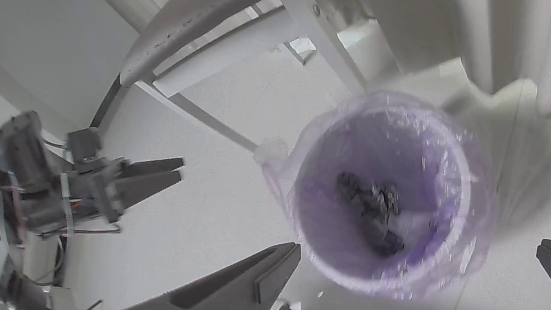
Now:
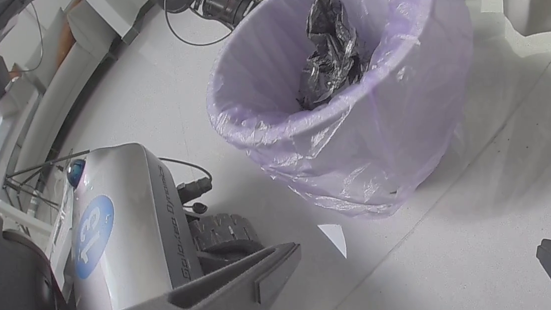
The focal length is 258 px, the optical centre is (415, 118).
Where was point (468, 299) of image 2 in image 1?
[525, 302]
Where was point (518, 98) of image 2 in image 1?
[504, 148]
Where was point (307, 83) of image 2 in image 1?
[358, 208]
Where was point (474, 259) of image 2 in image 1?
[519, 275]
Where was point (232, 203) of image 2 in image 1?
out of view
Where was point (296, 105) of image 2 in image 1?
[354, 225]
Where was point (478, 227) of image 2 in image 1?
[512, 253]
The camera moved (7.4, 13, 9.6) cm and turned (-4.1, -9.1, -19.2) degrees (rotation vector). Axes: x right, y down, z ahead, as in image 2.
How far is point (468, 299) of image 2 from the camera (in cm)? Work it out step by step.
Match in image 1: (525, 302)
Lens distortion: too large to triangulate
Depth by eye ~ 27.2 cm
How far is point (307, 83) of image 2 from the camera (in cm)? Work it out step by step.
Match in image 1: (358, 208)
Lens distortion: too large to triangulate
Depth by eye ~ 31.2 cm
